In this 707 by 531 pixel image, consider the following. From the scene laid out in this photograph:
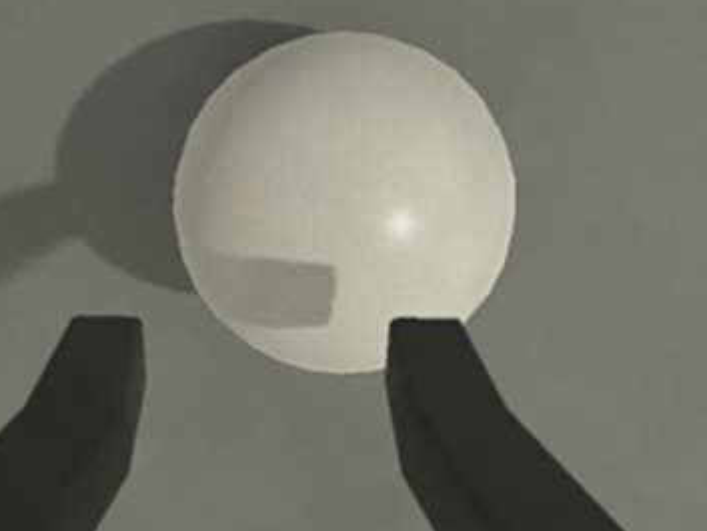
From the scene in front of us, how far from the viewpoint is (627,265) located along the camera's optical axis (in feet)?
0.68

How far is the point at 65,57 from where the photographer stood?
181mm

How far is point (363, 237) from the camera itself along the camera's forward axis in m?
0.14

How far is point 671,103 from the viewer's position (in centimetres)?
19.0

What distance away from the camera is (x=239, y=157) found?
0.470 feet

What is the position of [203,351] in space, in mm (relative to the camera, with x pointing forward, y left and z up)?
(214, 33, -19)

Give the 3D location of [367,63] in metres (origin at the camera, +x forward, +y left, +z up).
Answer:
(0.147, -0.002, 0.030)

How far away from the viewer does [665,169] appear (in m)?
0.20

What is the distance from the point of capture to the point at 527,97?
18.9cm

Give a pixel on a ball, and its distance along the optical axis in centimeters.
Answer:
(341, 199), 13.8 centimeters

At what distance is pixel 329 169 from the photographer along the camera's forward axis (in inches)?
5.45
